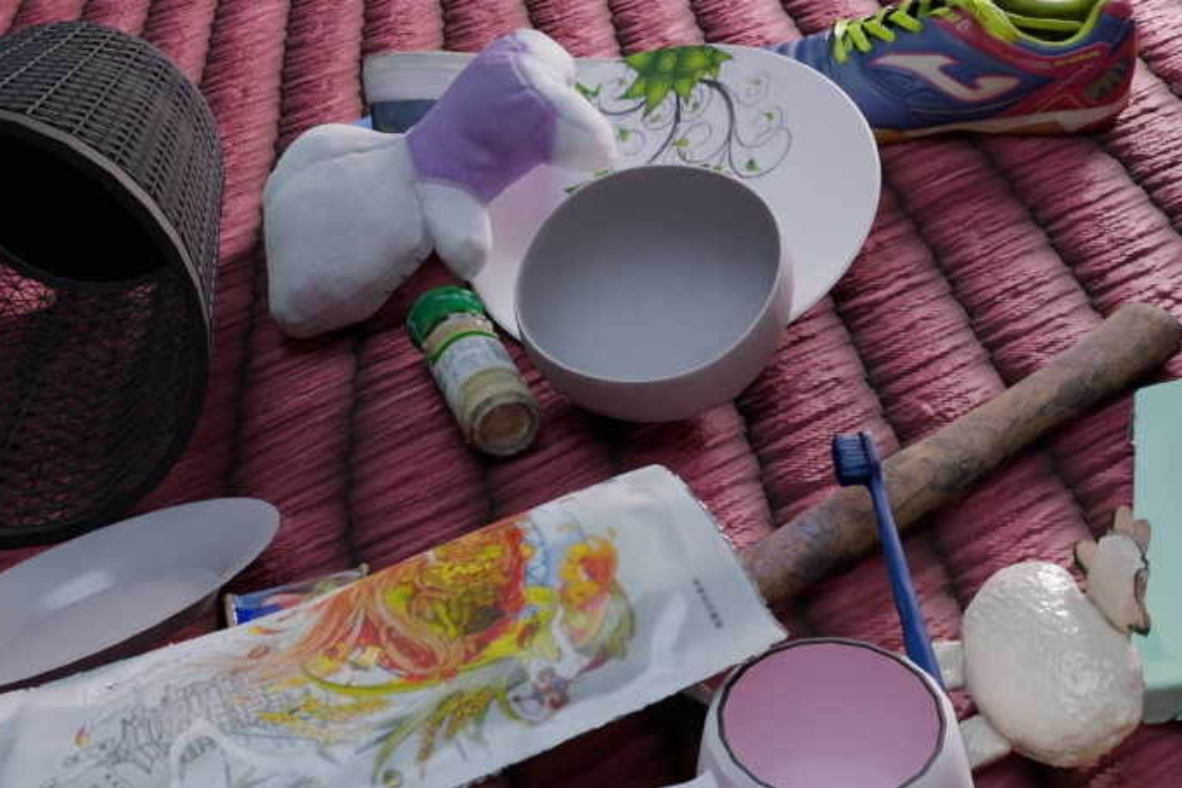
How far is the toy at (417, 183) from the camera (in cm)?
86.8
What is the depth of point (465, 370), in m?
0.768
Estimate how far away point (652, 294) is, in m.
0.741
